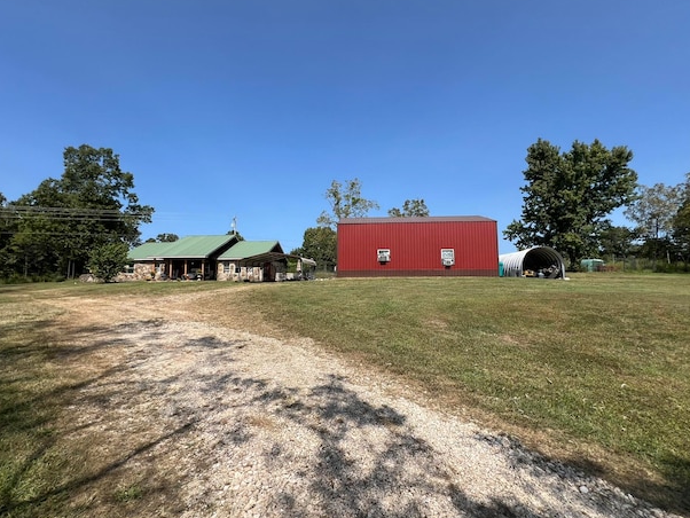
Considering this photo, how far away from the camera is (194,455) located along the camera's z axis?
3115mm

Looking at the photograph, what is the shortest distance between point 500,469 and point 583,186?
42.0m

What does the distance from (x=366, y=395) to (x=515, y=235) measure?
41.9m

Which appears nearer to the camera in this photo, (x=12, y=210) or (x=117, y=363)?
(x=117, y=363)

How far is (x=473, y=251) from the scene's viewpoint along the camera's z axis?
2534cm

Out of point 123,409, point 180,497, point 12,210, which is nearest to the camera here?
point 180,497

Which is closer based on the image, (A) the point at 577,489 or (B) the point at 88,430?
(A) the point at 577,489

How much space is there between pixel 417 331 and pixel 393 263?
17.9 metres

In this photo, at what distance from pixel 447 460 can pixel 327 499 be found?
49.2 inches

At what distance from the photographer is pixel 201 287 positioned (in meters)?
18.8

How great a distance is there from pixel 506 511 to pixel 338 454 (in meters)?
1.45

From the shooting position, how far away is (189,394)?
4.55 meters

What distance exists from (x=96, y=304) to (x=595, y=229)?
43.3 meters

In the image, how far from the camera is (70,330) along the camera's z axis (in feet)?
26.5

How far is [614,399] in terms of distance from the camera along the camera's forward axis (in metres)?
4.57

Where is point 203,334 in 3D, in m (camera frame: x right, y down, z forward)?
(-3.40, 1.81, 8.05)

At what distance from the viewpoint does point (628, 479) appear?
3022 mm

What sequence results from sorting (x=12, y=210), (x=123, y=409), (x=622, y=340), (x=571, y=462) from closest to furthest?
(x=571, y=462) → (x=123, y=409) → (x=622, y=340) → (x=12, y=210)

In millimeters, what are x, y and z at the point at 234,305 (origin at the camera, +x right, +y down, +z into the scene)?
(-3899, 1650, 11816)

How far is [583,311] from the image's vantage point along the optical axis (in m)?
9.10

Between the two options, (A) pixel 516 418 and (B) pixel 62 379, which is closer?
(A) pixel 516 418

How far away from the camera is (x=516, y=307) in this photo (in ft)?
32.3

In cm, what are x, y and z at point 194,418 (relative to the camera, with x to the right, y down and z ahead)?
(-173, 184, 385)
